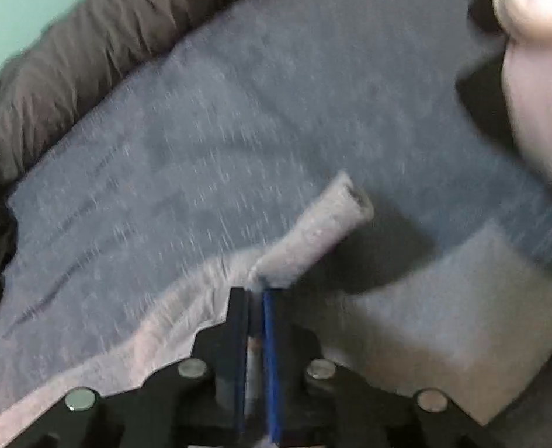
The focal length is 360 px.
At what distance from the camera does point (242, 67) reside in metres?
0.357

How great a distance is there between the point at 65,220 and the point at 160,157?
14.5cm

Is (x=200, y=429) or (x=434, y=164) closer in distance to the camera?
(x=200, y=429)

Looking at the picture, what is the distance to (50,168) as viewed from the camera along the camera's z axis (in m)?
0.487

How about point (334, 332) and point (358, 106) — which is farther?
point (358, 106)

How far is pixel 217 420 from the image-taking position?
69 mm

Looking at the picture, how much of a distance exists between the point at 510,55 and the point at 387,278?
114 millimetres

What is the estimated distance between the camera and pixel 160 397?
69 millimetres

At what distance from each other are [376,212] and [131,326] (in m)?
0.173

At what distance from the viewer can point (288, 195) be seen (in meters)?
0.225

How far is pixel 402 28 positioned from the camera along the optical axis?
10.35 inches

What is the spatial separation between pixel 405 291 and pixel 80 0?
0.705 m

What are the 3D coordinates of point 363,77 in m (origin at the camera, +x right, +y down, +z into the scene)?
(0.068, -0.111, 0.254)

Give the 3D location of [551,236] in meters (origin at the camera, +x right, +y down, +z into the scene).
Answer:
(0.126, 0.007, 0.129)

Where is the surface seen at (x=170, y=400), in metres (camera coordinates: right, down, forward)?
(-0.022, 0.038, 0.069)

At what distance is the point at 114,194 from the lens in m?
0.335

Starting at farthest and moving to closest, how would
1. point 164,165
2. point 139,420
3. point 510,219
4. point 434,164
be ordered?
point 164,165 → point 434,164 → point 510,219 → point 139,420

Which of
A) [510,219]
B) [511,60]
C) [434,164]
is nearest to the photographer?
[511,60]

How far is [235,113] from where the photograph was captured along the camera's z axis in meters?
0.312

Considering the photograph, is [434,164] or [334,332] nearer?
[334,332]

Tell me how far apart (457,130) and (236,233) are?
0.150m

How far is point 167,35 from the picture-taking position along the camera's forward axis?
1.575ft

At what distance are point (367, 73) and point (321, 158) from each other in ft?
0.291
